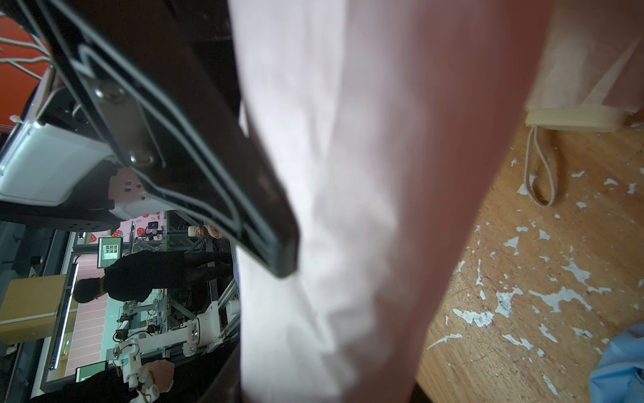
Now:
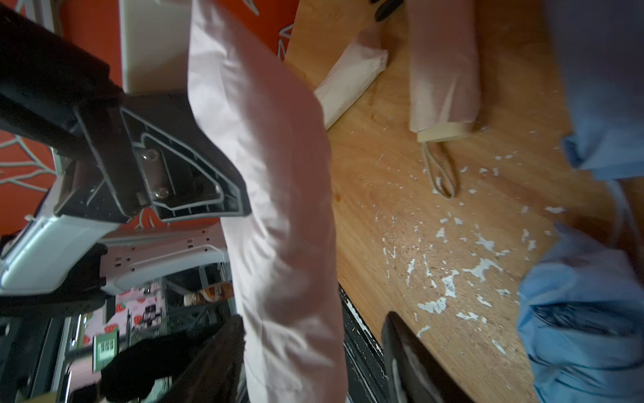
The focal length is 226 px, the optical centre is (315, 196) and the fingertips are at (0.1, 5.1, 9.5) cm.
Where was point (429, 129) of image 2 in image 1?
[559, 110]
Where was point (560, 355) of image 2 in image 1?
out of view
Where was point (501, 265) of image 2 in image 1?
[590, 303]
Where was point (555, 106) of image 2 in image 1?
out of view
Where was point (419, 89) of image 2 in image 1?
[564, 46]
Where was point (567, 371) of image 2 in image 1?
out of view
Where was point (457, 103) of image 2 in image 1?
[625, 79]
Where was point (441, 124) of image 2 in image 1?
[586, 105]
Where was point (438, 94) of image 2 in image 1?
[599, 60]
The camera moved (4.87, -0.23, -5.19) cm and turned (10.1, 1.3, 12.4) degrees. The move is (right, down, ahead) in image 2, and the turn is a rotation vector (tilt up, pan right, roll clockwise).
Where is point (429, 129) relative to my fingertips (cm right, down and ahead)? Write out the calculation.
Match in image 1: (559, 110)
Lens distortion: small
Without the rotation = (559, 110) rotated by (-10.1, -1.3, -12.4) degrees = (515, 110)
Shift in x = 515 − 429 = 86 px
Pixels from centre = 515 − 315 = 200 px
Depth = (focal length × move right − pixels from centre × move ahead) / shift = (226 × 4.87 − 200 × (-5.19)) / 86 = (1100.62 − (-1038)) / 86 = 2138.62 / 86 = 24.9 cm
Right of the camera ≈ 12.6 cm
Down from the camera ≈ -6.9 cm
From the fingertips = (right, down, depth) − fingertips = (12.6, -6.9, 24.9) − (0.1, 5.1, 9.5) = (12.5, -12.0, 15.4) cm
Between the fingers? no
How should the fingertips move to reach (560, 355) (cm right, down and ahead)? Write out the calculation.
Match in image 1: out of view, so can't triangulate
Estimated depth ≈ 16.5 cm
Right of the camera ≈ 18.0 cm
Down from the camera ≈ 10.8 cm
From the fingertips = (right, down, depth) − fingertips = (18.0, 10.8, 16.5) − (0.1, 5.1, 9.5) = (17.9, 5.7, 7.0) cm
Between the fingers? no
